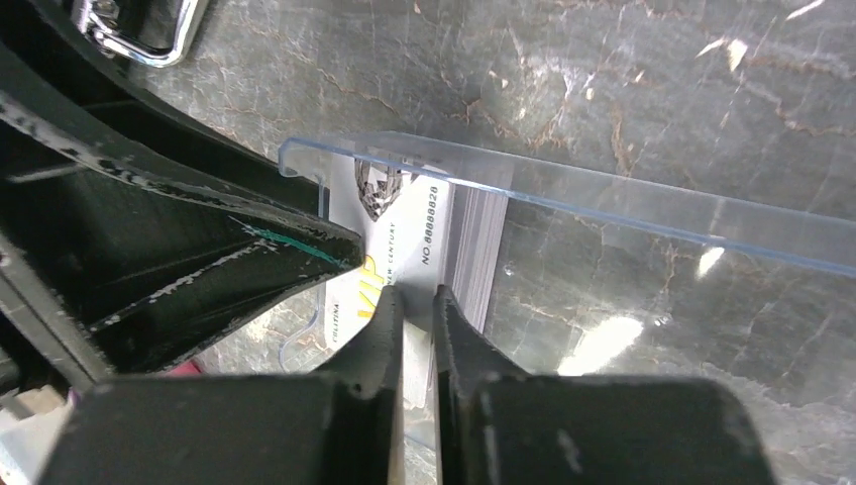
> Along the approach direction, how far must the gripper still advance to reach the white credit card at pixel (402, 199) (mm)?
17 millimeters
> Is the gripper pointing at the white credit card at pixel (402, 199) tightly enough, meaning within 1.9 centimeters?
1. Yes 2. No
2
